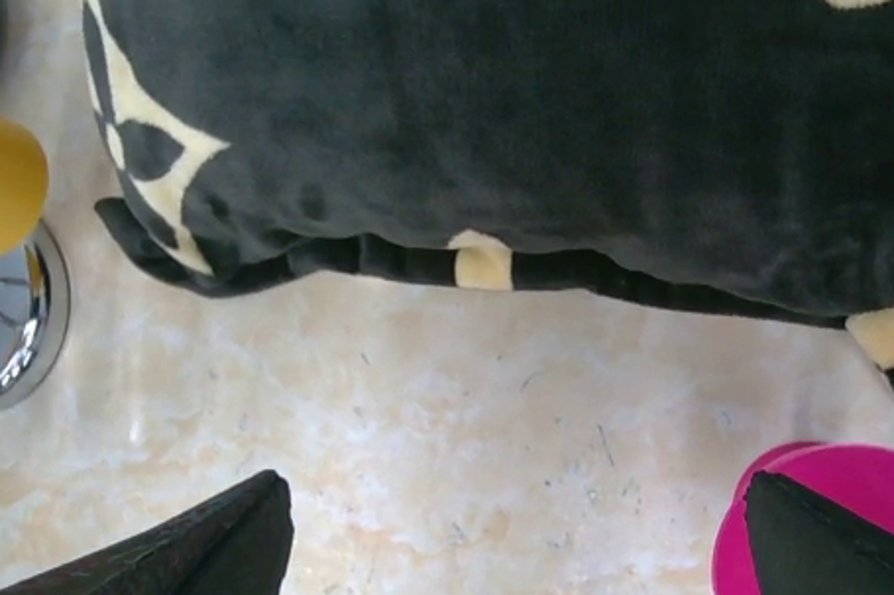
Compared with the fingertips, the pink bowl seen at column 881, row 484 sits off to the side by 4.3 in right.
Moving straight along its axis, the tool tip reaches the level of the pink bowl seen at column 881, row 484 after 1.9 in.
